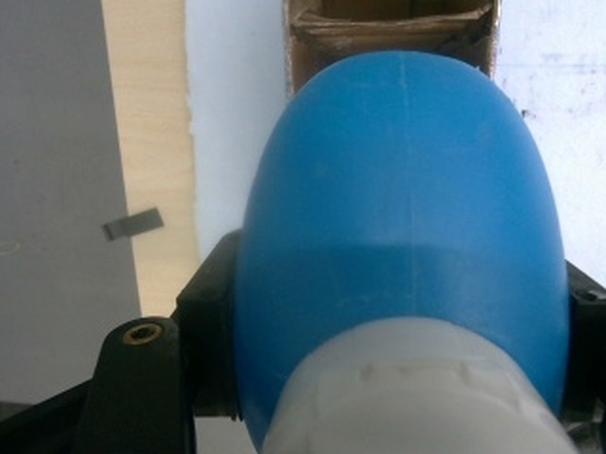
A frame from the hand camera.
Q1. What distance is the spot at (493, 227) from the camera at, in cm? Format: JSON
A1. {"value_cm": 6.8}

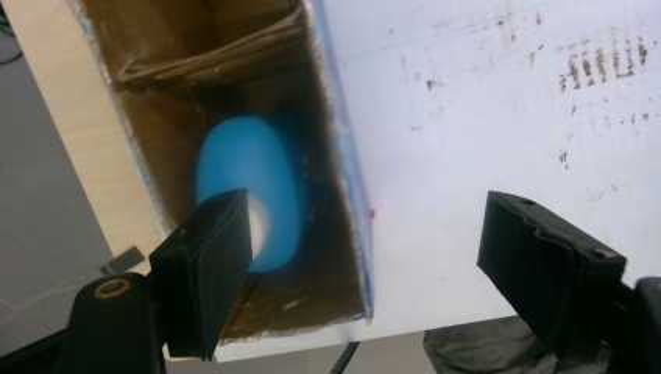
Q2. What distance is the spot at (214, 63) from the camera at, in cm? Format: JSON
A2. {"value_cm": 19.3}

